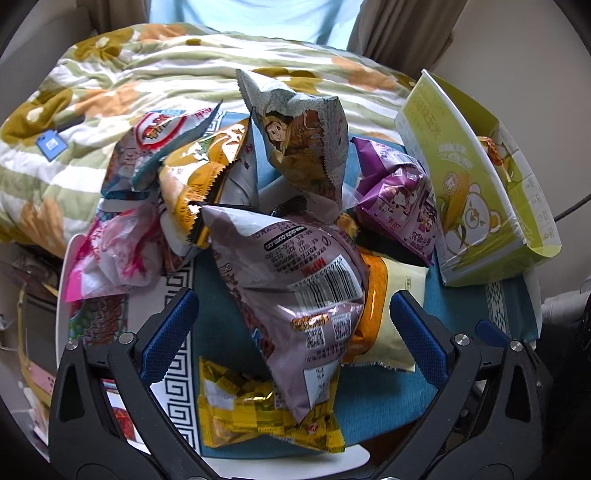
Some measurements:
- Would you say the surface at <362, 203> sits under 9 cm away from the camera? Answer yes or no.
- No.
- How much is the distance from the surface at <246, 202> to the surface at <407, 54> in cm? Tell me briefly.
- Straight line: 152.6 cm.
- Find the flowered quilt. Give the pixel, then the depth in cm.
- <148, 81>, 57.2 cm
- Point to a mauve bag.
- <296, 273>
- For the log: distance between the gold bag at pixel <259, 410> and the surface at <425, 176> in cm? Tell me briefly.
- Close to 25.5 cm.
